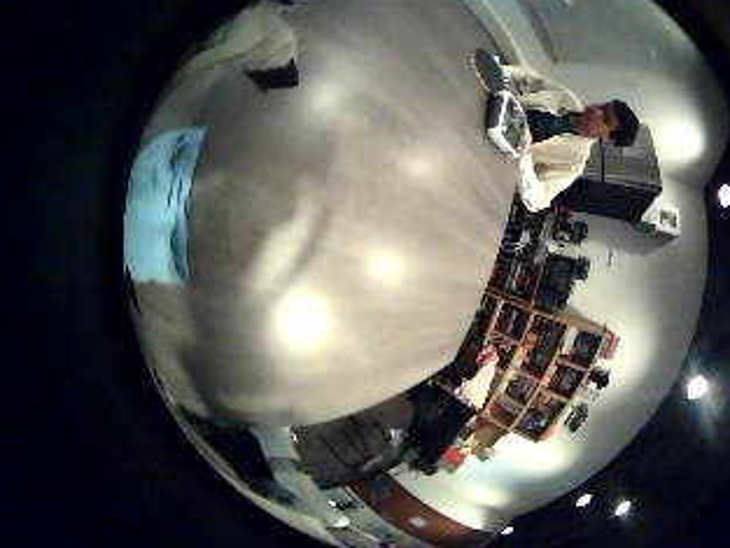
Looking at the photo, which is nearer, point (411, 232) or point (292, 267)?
point (292, 267)

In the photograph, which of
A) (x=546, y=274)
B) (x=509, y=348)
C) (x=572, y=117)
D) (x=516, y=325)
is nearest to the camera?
(x=572, y=117)

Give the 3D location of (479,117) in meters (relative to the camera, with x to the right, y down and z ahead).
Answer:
(0.229, -0.363, 0.240)

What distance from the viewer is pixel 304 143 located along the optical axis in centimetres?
17.9

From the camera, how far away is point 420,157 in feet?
0.778

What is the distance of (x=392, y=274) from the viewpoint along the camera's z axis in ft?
0.973

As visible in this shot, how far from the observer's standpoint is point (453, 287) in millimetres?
389

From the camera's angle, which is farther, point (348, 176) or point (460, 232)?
point (460, 232)

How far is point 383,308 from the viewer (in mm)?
313

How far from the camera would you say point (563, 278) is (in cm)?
90.7

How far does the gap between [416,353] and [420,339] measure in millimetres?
42

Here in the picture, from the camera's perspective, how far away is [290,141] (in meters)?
0.173

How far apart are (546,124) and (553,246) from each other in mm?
1266

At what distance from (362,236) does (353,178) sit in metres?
0.081

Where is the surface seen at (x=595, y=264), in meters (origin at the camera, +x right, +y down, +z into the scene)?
(2.182, 0.049, 0.702)

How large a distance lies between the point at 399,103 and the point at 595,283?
7.348ft

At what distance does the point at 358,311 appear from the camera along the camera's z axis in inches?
11.54

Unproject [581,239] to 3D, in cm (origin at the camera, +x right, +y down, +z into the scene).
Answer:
(190.5, -22.8, 73.0)

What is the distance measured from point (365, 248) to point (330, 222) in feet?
0.205

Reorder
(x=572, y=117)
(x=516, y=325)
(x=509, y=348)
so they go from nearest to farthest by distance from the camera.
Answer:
(x=572, y=117)
(x=509, y=348)
(x=516, y=325)

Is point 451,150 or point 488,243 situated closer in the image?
point 451,150

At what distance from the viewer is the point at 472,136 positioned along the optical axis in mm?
254

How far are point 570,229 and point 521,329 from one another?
123.6 centimetres
